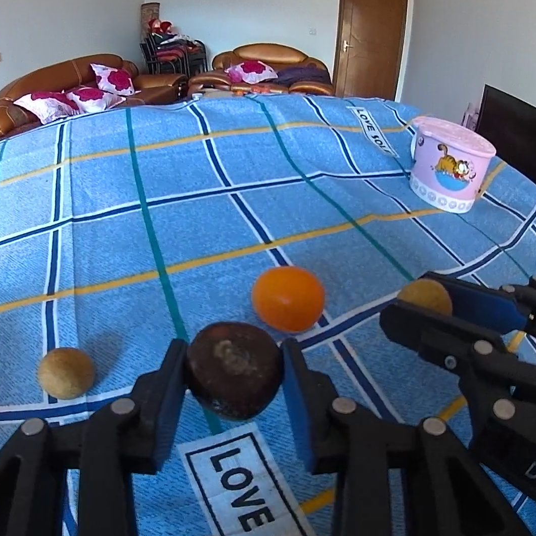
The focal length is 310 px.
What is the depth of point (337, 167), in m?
0.314
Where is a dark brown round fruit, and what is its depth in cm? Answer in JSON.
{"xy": [235, 374], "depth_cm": 10.2}
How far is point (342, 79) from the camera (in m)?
3.266
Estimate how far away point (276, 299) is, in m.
0.155
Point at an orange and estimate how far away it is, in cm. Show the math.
Location: (288, 298)
Opposite edges: (251, 299), (325, 299)
Size in the image = 325 - 251 = 74 px
Physical size ≈ 3.9 cm
Distance = focal length * physical size / size in the image = 310 * 3.9 / 74 = 16.3 cm
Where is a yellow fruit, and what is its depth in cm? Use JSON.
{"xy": [425, 296], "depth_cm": 11.1}
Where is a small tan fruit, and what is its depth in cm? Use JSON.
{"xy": [67, 372], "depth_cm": 12.2}
